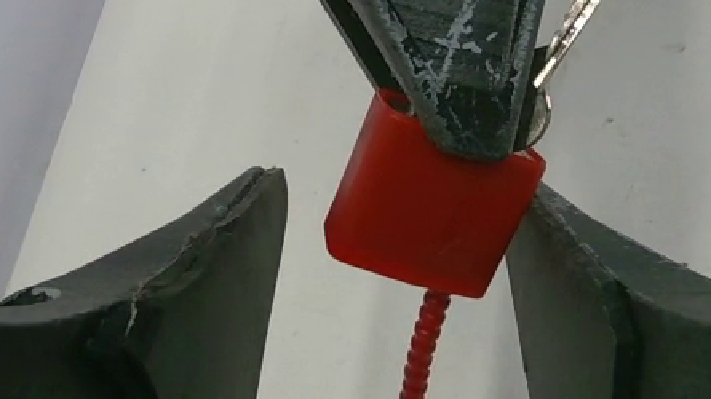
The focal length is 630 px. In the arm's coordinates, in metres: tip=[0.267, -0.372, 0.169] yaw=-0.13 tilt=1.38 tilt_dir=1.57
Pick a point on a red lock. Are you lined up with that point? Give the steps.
Red lock: at (427, 217)
Spot straight below the gripper: (592, 285)
Offset right in the picture ≈ 0.025 m (measured in the arm's xy plane; from this camera angle, the point appears left of the landing spot)
Offset up in the picture ≈ -0.018 m (measured in the arm's xy plane; from this camera angle, the point appears above the landing spot)
Picture right, in the arm's axes = (cos(yaw), sin(yaw)) = (cos(-0.13), sin(-0.13)) = (0.992, -0.130)
Picture up, in the arm's axes = (-sin(yaw), cos(yaw)) = (0.130, 0.992)
Move = offset right · picture right + offset up · picture up = 0.025 · (0.992, -0.130) + (-0.018) · (0.130, 0.992) = (0.022, -0.021) m
Target = tip + move = (0.267, -0.372) + (0.022, -0.021) = (0.289, -0.393) m
Distance to move = √(0.022² + (-0.021)²) = 0.030 m
Lined up (within 0.02 m)? 0.030 ≥ 0.02, so no
